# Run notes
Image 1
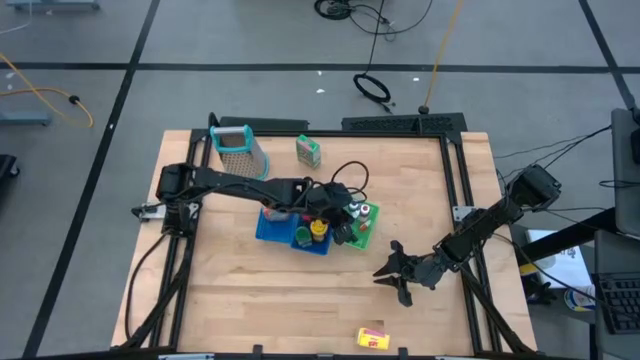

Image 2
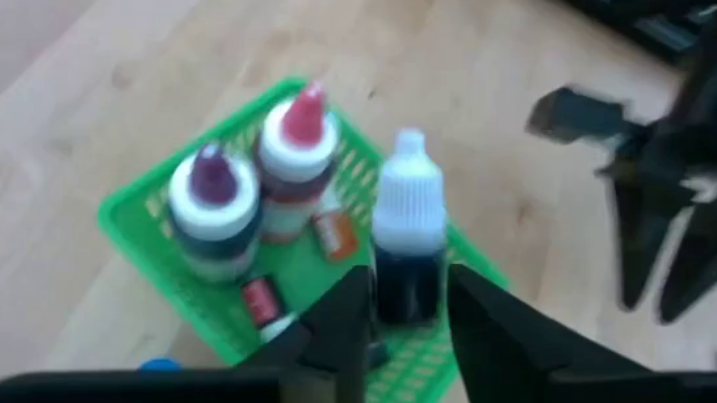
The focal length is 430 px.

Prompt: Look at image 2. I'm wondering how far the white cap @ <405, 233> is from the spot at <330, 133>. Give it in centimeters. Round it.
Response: 7

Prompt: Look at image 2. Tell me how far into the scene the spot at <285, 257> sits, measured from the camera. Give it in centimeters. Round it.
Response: 23

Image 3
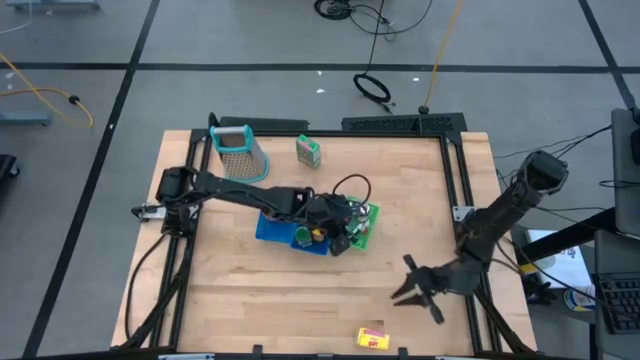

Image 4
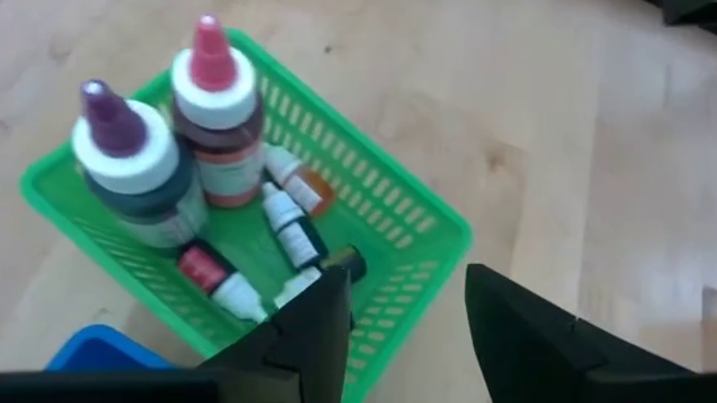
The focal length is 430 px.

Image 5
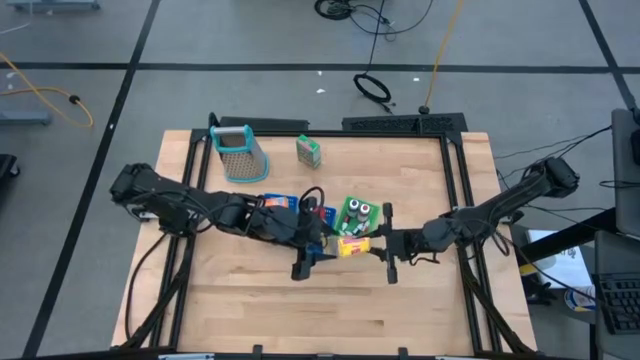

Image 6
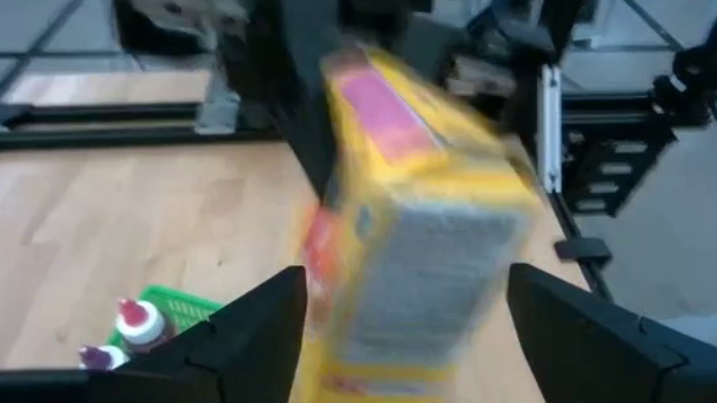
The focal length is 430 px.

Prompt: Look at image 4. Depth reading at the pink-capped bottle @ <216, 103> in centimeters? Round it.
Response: 14

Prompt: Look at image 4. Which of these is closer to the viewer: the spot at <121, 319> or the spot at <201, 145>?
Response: spot at <201, 145>

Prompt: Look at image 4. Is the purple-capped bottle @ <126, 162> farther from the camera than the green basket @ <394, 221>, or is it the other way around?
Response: green basket

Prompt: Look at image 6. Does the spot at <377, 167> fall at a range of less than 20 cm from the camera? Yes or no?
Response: Yes

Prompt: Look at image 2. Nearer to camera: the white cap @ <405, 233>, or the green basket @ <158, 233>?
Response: white cap

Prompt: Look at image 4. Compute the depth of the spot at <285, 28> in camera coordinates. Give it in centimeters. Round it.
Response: 27

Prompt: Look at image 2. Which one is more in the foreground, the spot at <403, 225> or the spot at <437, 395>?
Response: spot at <403, 225>

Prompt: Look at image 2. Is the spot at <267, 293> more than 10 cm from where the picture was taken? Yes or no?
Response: Yes

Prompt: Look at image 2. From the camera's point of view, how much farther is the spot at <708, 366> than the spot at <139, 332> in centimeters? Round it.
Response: 8

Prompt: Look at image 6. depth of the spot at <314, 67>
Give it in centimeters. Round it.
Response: 14

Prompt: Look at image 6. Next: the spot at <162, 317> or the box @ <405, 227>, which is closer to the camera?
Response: box @ <405, 227>

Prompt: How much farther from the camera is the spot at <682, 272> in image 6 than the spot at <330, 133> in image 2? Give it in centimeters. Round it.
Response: 122

